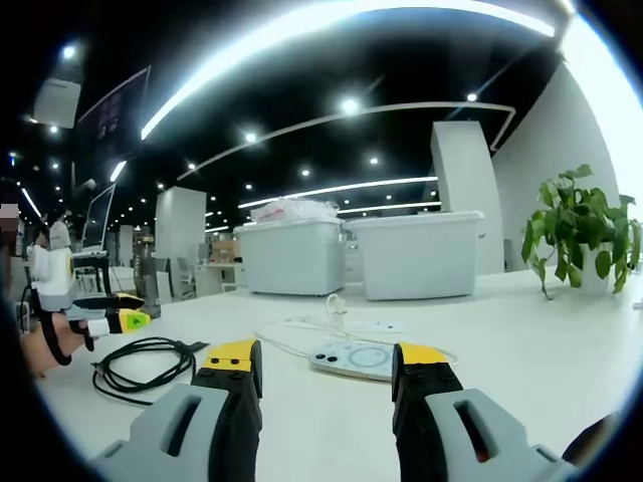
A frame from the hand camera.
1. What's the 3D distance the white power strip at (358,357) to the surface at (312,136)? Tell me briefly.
I'd say 3.83 meters.
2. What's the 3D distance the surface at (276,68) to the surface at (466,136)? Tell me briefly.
I'd say 2.67 meters.
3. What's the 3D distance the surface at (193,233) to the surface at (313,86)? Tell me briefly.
I'd say 4.24 meters.
